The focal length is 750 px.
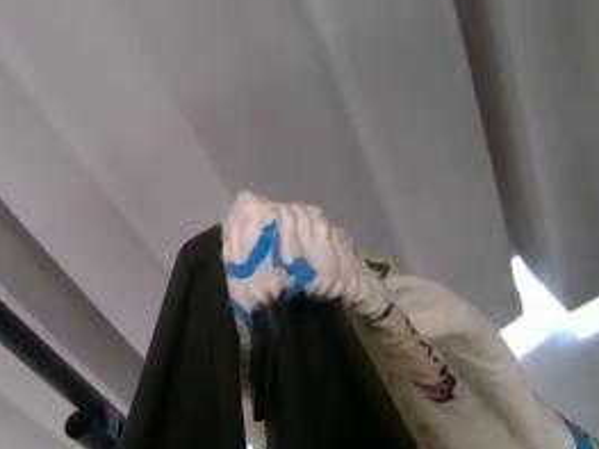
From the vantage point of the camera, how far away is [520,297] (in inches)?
50.33

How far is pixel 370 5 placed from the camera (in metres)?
0.84

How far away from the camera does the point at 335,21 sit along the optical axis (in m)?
0.84

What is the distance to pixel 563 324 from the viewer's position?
1.26m

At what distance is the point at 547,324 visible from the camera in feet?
4.16
